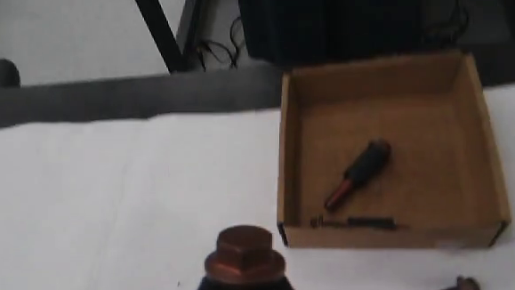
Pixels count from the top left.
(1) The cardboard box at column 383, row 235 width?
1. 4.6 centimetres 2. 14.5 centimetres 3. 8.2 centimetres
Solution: 2
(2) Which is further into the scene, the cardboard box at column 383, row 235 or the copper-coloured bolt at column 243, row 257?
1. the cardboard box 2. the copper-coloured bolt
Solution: 1
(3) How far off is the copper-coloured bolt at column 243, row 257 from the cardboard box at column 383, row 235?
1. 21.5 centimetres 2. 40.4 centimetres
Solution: 1
